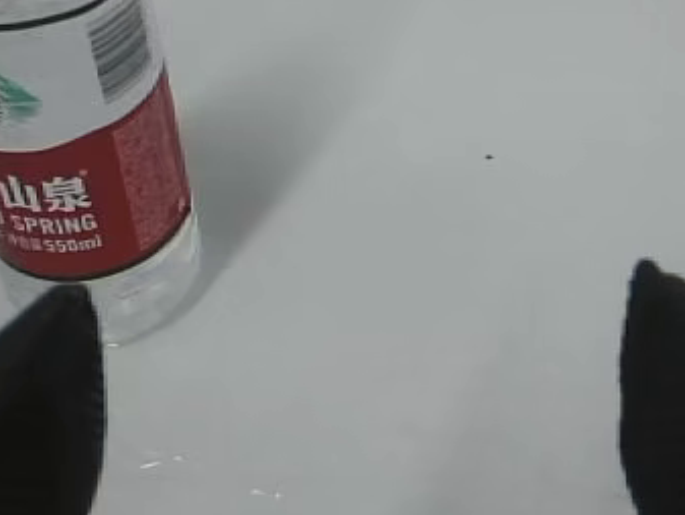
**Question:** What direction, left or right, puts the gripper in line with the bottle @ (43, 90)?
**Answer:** I'd say left.

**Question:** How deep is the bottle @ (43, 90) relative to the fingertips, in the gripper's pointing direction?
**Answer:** 0.134 meters along the approach axis.

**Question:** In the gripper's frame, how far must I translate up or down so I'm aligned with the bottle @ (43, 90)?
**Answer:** It's 0.020 meters down.

